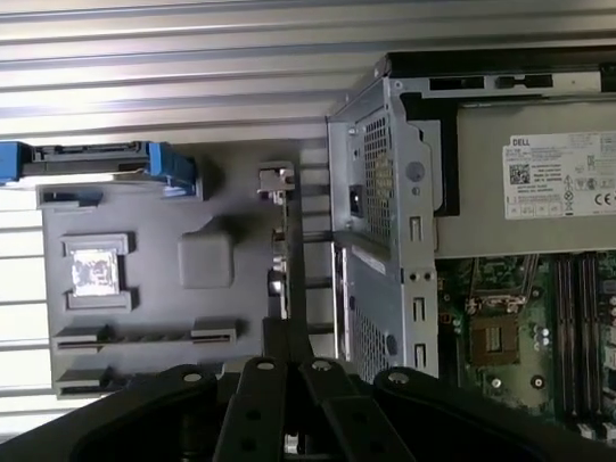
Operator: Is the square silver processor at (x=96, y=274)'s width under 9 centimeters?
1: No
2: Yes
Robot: 2
